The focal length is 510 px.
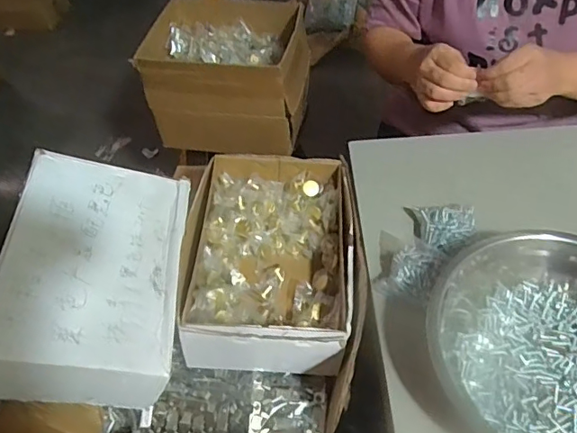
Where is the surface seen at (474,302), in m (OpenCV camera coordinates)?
(0.207, 0.095, 0.578)

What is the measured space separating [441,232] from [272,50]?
687mm

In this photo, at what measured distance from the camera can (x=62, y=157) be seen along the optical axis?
654 millimetres

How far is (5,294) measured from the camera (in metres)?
0.52

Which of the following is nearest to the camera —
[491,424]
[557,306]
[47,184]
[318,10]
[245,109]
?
[491,424]

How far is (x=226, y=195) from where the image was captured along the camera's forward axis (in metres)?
0.75

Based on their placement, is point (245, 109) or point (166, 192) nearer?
point (166, 192)

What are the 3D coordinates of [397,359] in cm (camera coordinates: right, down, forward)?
(11.4, 15.0, 54.8)

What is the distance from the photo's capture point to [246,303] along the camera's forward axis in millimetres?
657

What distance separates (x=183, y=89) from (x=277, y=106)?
7.61 inches

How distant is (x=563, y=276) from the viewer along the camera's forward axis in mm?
589

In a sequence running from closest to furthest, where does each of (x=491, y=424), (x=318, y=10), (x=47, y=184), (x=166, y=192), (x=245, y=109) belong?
(x=491, y=424) < (x=47, y=184) < (x=166, y=192) < (x=245, y=109) < (x=318, y=10)

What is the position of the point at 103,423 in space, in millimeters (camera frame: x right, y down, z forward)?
(-241, 267, 671)

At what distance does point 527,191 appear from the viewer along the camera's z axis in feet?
2.25

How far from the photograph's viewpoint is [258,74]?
974 mm

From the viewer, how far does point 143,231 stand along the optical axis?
64.0 cm

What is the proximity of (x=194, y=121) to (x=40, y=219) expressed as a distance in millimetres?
553

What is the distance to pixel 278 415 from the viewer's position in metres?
0.64

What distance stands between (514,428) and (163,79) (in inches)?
32.70

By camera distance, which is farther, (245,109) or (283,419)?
(245,109)

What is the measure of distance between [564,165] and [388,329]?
0.35 metres

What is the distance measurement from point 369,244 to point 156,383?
0.29m
